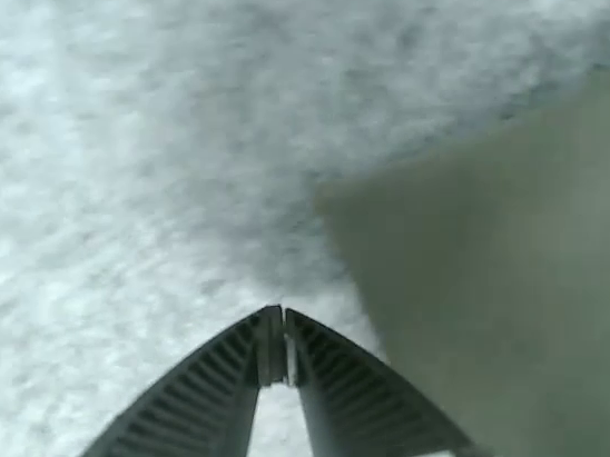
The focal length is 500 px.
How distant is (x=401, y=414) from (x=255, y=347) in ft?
0.127

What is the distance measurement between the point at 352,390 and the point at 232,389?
0.078 ft

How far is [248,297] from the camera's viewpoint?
16.9cm

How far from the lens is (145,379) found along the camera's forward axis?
181 millimetres

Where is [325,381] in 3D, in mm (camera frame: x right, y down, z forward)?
(4, 31, 103)

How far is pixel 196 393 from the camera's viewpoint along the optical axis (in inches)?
3.87

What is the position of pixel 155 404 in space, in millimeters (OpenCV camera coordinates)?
(-28, 33, 95)

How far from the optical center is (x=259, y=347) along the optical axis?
0.388ft

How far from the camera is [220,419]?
3.61 inches

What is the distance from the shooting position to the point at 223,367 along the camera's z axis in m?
0.106

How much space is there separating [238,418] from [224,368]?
11 millimetres

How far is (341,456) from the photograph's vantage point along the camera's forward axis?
84mm

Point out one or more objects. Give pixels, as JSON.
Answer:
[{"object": "olive shirt", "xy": [515, 300]}]

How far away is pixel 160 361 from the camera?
178 millimetres
